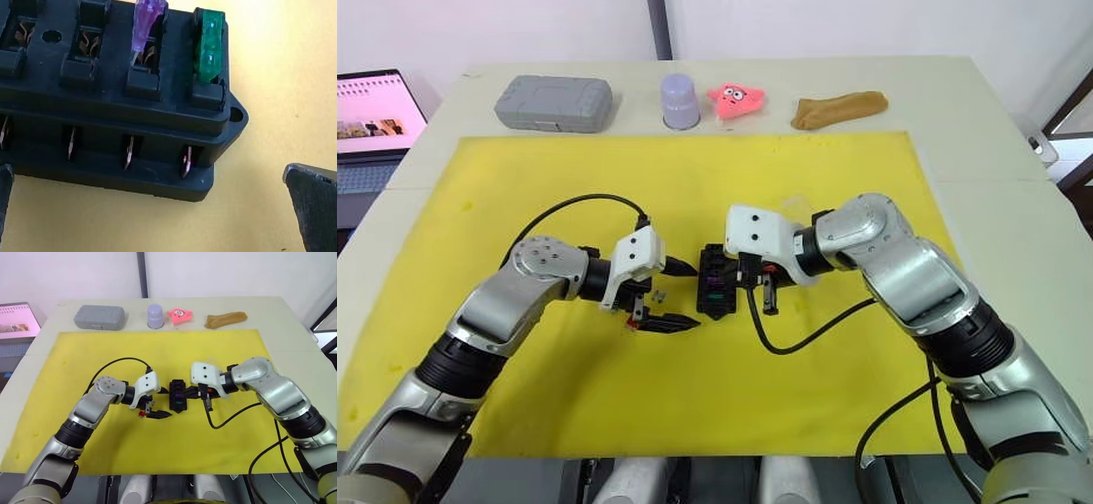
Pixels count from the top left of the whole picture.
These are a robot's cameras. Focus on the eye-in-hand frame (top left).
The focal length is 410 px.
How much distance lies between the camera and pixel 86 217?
10.6cm

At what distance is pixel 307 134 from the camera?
0.135 m

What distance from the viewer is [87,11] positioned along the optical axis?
0.332ft

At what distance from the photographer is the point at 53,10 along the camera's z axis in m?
0.104

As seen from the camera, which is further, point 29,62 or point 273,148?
point 273,148

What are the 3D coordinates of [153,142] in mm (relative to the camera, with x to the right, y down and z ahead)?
(-4, 4, 102)

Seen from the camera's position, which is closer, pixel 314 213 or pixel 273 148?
pixel 314 213

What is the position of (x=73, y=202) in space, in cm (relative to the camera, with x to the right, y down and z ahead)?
(-2.6, 2.1, 10.7)

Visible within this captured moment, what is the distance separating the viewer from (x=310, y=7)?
17.1 cm

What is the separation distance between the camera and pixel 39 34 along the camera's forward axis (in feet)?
0.326

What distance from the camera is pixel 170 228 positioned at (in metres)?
0.110

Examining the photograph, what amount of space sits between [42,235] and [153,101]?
0.045m

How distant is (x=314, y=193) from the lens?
9.2 cm

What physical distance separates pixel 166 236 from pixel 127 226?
1.1cm

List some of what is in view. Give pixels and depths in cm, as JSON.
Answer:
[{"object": "green fuse", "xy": [209, 45], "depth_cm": 10.0}]
